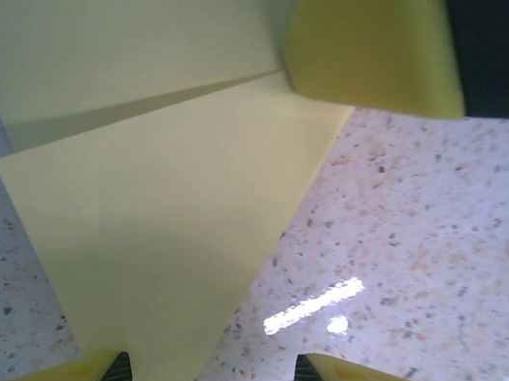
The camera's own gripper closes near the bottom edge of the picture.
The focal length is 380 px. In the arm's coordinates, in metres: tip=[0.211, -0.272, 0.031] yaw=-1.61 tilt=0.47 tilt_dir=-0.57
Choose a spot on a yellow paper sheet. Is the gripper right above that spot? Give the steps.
Yellow paper sheet: pixel (75, 67)
Where the gripper would land: (196, 342)
Gap right in the image: about -0.033 m
Gap up in the image: about 0.077 m
Image right, in the arm's axes = (cos(yaw), sin(yaw)) = (cos(-1.61), sin(-1.61)) = (-0.039, -0.999)
Image up, in the arm's axes = (-sin(yaw), cos(yaw)) = (0.999, -0.039)
Move = gap right * image right + gap up * image up = -0.033 * (-0.039, -0.999) + 0.077 * (0.999, -0.039) = (0.078, 0.030) m
Target = tip + move = (0.211, -0.272) + (0.078, 0.030) = (0.289, -0.242) m
Distance to move = sqrt(0.078^2 + 0.030^2) = 0.084 m
Lined up (within 0.02 m)? 0.084 >= 0.02, so no
